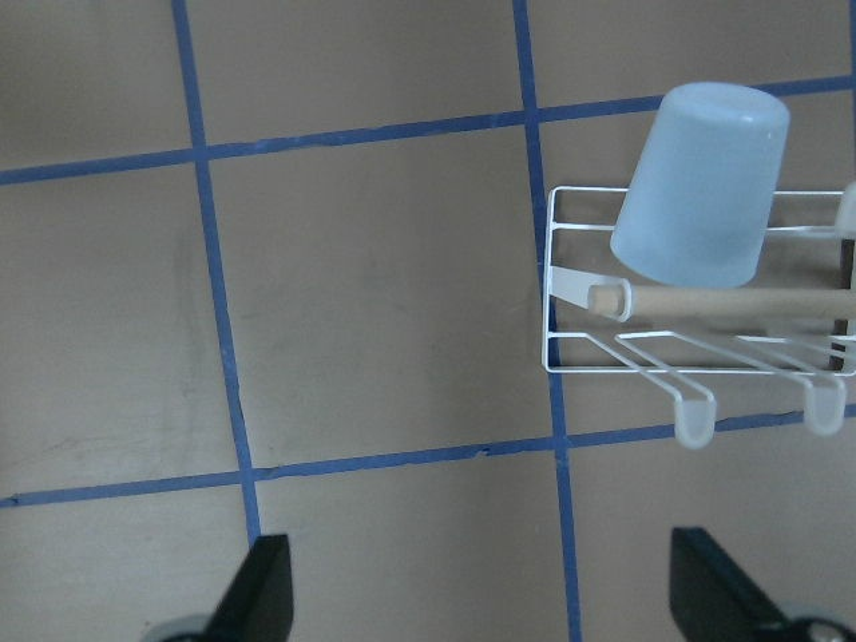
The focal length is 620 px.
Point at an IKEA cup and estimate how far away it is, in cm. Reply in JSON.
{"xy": [693, 217], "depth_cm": 29.6}
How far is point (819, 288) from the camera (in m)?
0.455
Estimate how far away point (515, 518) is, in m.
0.475
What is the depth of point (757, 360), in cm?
46.0
